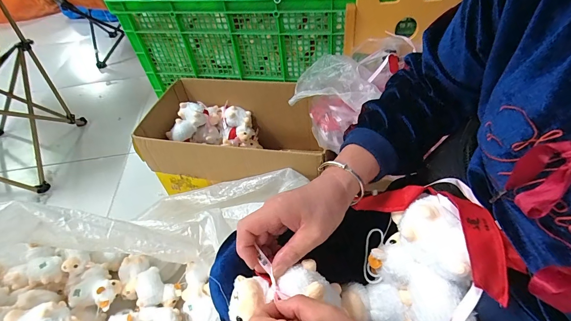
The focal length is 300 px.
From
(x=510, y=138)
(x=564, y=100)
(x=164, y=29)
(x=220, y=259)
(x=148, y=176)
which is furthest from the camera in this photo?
(x=148, y=176)

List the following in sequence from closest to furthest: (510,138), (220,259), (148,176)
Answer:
(510,138) < (220,259) < (148,176)

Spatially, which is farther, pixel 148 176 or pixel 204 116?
pixel 148 176

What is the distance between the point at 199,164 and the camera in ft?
2.696

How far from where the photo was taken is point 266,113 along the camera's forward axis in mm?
992

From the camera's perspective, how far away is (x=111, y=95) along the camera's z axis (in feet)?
4.689

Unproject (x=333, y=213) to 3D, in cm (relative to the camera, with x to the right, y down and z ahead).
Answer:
(5.2, 5.7, 32.7)

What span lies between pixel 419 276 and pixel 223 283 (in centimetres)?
21.8

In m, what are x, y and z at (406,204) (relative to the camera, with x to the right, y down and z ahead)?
(0.142, 0.052, 0.357)

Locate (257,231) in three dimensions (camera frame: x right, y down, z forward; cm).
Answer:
(-2.8, 7.2, 30.8)

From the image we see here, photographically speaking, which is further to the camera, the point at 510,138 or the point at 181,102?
the point at 181,102

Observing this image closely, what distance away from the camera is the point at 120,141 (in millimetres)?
1305

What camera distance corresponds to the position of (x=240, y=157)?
0.764m

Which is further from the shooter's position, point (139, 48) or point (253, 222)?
point (139, 48)

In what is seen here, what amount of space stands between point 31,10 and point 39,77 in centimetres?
115.5

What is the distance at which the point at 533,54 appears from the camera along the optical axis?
23.7 cm

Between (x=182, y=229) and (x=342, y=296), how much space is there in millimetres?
539

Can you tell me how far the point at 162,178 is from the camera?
0.904m

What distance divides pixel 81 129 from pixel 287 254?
4.433ft

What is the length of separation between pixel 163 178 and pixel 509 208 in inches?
33.67

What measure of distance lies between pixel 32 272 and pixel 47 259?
40 mm

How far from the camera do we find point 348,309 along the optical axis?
330mm

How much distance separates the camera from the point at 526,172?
0.230 m
